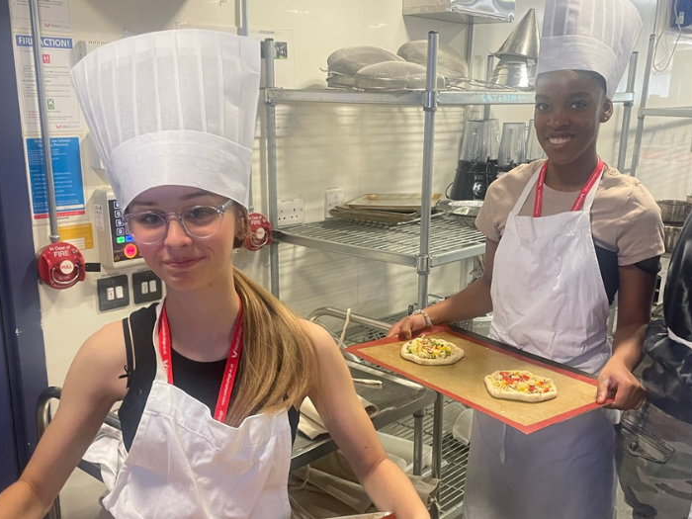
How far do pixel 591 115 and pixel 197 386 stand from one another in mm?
966

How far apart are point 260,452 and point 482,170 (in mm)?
1796

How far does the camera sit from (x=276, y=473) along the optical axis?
3.34 ft

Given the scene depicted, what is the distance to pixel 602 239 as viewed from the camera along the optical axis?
1298mm

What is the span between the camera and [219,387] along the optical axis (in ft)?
3.31

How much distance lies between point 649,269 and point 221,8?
1397 mm

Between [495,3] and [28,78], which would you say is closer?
[28,78]

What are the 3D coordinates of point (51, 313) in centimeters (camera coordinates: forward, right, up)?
(166, -79, -15)

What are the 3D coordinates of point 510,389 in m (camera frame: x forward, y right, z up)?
(1.25, 0.33, -0.26)

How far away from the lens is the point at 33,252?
5.20 ft

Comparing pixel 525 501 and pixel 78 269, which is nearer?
pixel 525 501

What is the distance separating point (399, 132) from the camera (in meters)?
2.50

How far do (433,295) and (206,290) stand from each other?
1740 mm

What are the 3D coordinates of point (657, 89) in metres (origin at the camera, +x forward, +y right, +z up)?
(3.90, 1.95, 1.06)

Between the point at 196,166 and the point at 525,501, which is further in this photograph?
the point at 525,501

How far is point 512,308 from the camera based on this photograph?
1447mm

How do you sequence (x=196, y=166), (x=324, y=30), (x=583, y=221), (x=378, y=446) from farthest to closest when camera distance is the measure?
(x=324, y=30)
(x=583, y=221)
(x=378, y=446)
(x=196, y=166)

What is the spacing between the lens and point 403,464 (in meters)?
1.64

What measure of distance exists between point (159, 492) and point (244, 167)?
53 centimetres

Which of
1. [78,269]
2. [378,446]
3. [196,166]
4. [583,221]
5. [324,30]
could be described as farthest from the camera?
[324,30]

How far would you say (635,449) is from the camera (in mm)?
1053

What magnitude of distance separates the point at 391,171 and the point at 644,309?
139cm

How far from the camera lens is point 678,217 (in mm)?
2742
